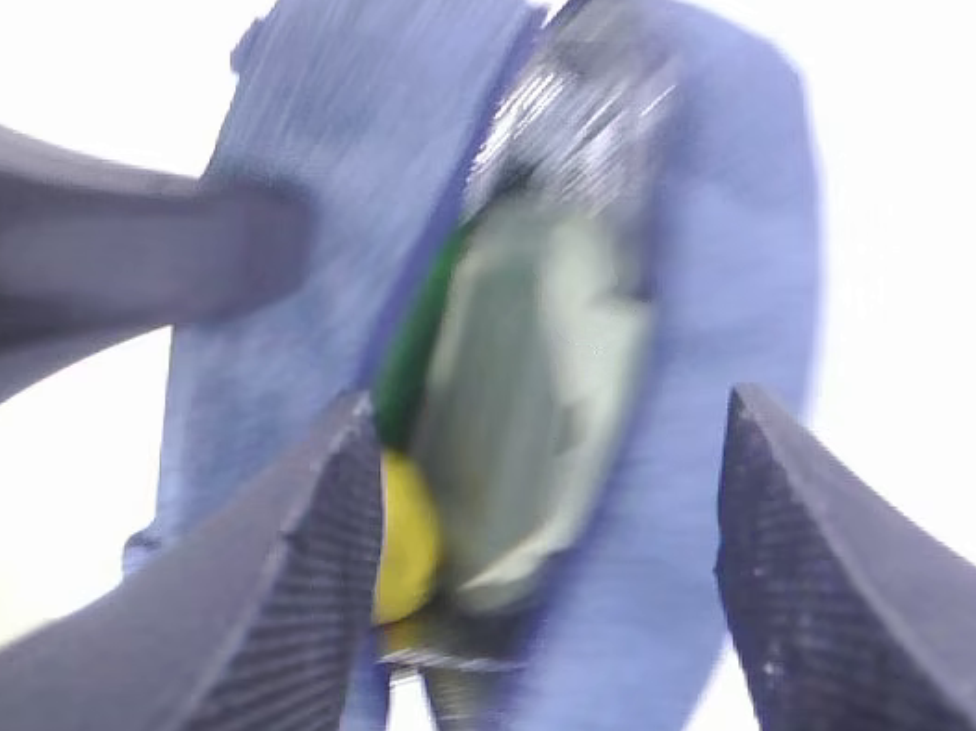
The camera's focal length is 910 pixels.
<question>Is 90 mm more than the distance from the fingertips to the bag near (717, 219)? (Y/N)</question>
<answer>Y</answer>
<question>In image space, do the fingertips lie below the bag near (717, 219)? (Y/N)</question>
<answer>Y</answer>
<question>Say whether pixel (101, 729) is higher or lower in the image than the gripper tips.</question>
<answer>lower</answer>
